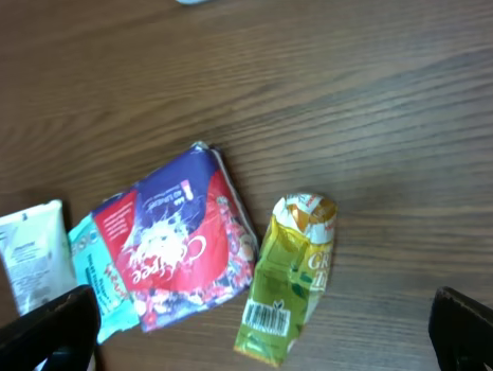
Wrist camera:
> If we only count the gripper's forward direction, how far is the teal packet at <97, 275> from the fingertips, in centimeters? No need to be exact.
about 19 cm
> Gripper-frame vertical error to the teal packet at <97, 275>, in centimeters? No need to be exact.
down 15 cm
